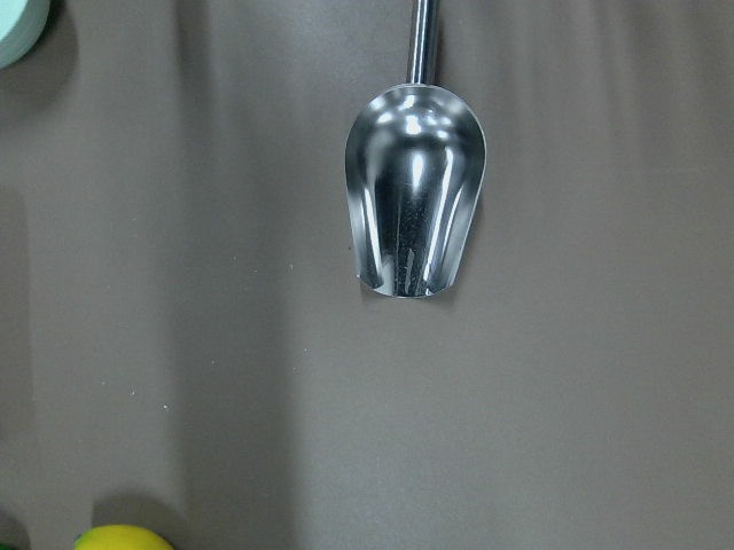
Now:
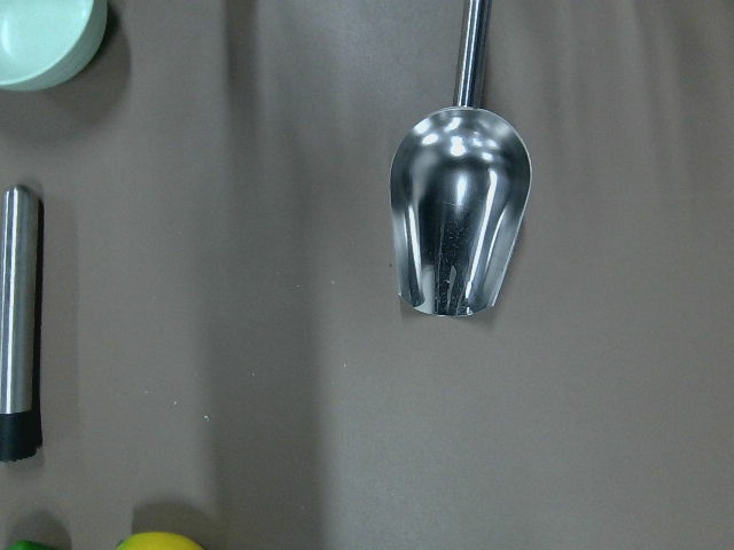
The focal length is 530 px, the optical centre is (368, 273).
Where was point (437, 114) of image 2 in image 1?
[390, 91]
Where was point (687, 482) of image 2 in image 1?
[647, 455]
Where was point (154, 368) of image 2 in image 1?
[110, 359]
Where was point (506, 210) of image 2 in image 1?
[462, 188]
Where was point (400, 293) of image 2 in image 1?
[359, 275]
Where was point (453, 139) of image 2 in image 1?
[408, 118]
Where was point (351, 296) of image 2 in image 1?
[311, 279]
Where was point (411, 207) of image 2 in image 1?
[367, 188]
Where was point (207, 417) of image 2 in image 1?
[166, 407]
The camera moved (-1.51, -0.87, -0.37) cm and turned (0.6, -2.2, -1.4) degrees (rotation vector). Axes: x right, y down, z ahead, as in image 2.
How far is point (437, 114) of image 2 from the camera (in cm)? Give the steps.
In image 1: (390, 91)
Lens distortion: small
With the camera's turn undone = (390, 91) rotated by (-0.6, 2.2, 1.4) degrees = (415, 98)
Disparity in x = 415 - 437 = -22 px
Pixels from centre = 415 - 368 = 47 px
Depth = (focal length × move right - pixels from centre × move ahead) / disparity = (530 × (-1.51) - 47 × (-0.37)) / (-22) = (-800.3 - (-17.39)) / (-22) = -782.91 / (-22) = 35.6 cm
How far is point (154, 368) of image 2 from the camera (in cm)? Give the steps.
In image 1: (110, 359)
Lens distortion: small
With the camera's turn undone = (110, 359) rotated by (-0.6, 2.2, 1.4) degrees = (132, 357)
Disparity in x = 132 - 154 = -22 px
Pixels from centre = 132 - 368 = -236 px
Depth = (focal length × move right - pixels from centre × move ahead) / disparity = (530 × (-1.51) - (-236) × (-0.37)) / (-22) = (-800.3 - 87.32) / (-22) = -887.62 / (-22) = 40.3 cm
